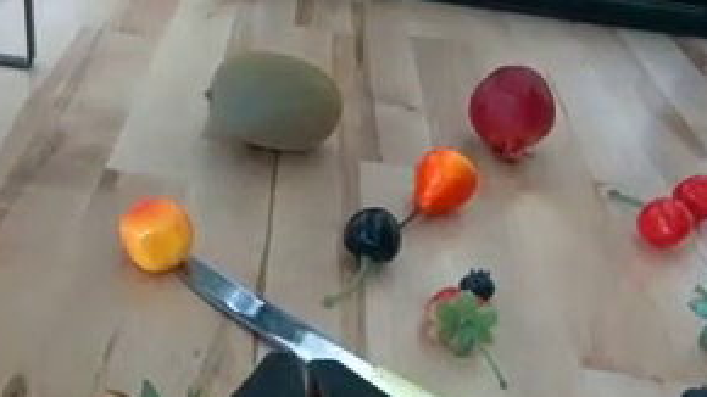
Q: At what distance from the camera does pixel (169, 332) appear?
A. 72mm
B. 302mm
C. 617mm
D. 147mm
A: B
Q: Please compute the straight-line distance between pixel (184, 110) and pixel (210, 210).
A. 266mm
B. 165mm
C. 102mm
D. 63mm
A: C
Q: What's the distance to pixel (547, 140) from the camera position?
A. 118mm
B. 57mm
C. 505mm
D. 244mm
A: C
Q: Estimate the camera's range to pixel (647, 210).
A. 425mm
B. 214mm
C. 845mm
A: A
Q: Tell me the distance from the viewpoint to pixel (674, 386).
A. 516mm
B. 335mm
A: B
